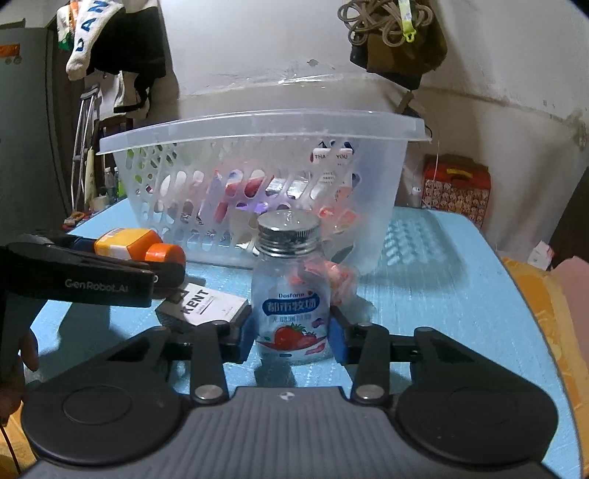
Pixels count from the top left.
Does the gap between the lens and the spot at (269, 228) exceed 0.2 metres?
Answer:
No.
